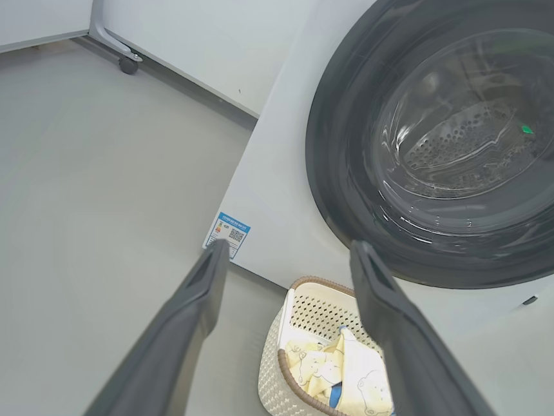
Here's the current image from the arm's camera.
(1) Give me the range from the camera to point column 344, row 214.
a) 52 cm b) 31 cm
Solution: a
(2) Give me the range from the camera to point column 107, row 70.
a) 107 cm b) 234 cm c) 22 cm d) 48 cm
Solution: a
(3) Give me the range from the camera to point column 483, row 125.
a) 189 cm b) 381 cm c) 46 cm d) 93 cm
Solution: c
(4) Give me the range from the camera to point column 443, row 307.
a) 62 cm b) 29 cm
Solution: a
(5) Give me the range from the camera to point column 81, row 145.
a) 154 cm b) 78 cm c) 303 cm d) 596 cm
Solution: b
(6) Give me the range from the camera to point column 362, row 257.
a) 5 cm b) 3 cm c) 9 cm
Solution: c
